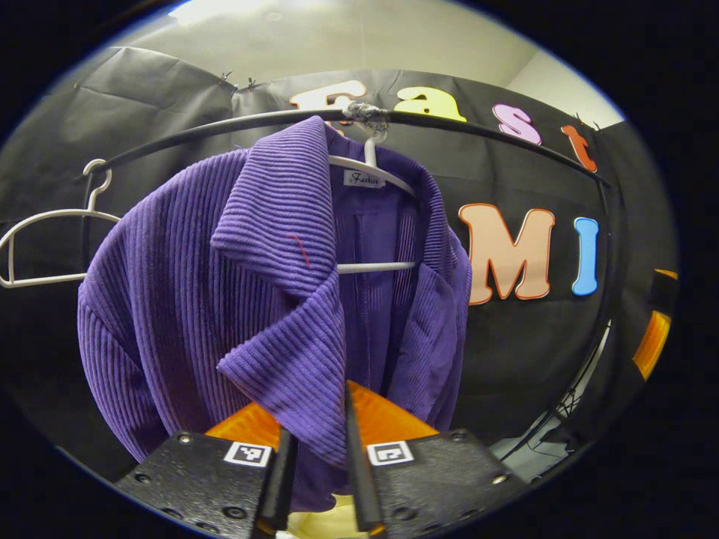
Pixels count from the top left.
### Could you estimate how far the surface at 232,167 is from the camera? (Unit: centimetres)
9.7 cm

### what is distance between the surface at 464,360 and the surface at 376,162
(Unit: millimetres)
607 mm

